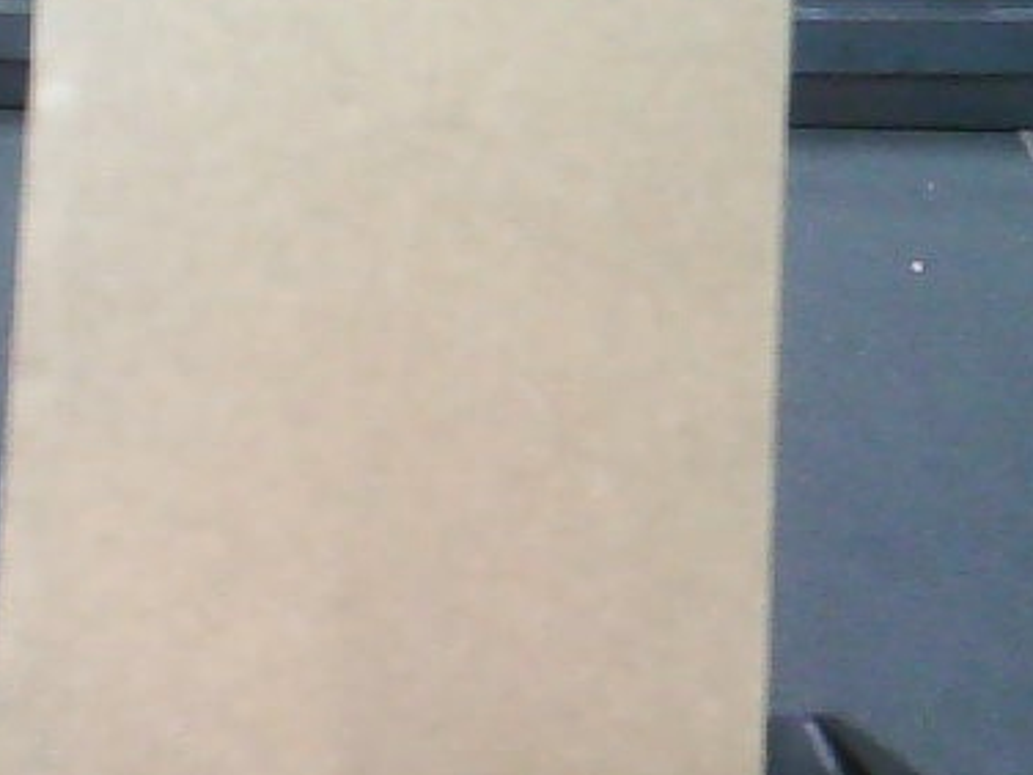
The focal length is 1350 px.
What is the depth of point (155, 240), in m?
0.089
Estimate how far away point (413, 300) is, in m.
0.088
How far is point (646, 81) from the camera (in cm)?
8.9
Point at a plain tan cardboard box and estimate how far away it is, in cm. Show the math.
Location: (386, 457)
Opposite edges: (4, 473), (770, 500)
Apparent size = sqrt((770 - 4)^2 + (500 - 473)^2) = 766 px
True size ≈ 5.0 cm
Distance from the camera = focal length * true size / apparent size = 1350 * 5.0 / 766 = 8.8 cm
